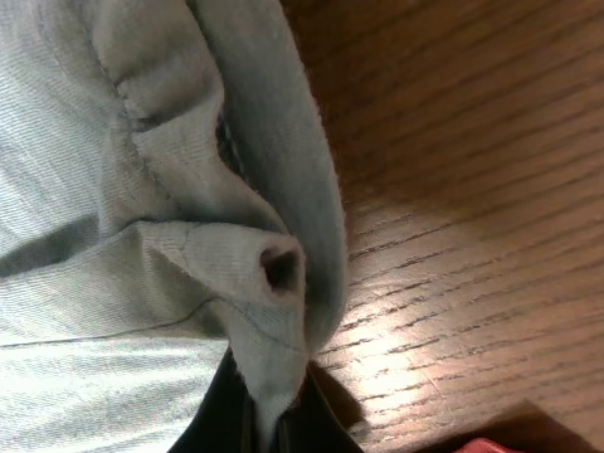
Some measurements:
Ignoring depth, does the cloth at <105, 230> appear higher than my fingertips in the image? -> yes
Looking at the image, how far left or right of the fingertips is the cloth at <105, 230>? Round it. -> 3 centimetres left
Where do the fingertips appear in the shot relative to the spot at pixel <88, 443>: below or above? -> above
